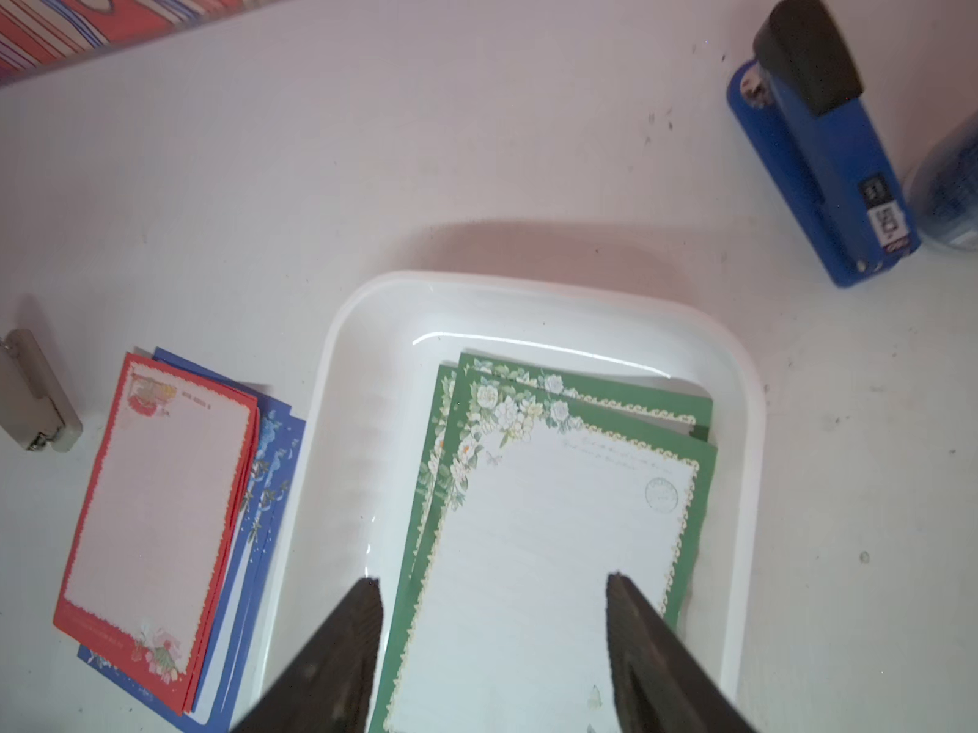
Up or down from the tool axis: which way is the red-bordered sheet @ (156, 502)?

down

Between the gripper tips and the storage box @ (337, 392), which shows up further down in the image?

the gripper tips

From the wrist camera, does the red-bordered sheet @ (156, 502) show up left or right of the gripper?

left

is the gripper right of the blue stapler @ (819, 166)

no

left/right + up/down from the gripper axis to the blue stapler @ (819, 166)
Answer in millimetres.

right 188mm and up 78mm

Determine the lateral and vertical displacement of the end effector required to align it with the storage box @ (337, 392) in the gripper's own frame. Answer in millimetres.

left 108mm and down 49mm

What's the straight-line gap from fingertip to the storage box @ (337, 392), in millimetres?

~210mm

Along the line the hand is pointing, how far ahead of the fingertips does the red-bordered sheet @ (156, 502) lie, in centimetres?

~22.0cm

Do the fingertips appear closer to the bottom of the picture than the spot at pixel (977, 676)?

no

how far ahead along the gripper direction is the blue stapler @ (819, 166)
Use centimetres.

~20.3cm

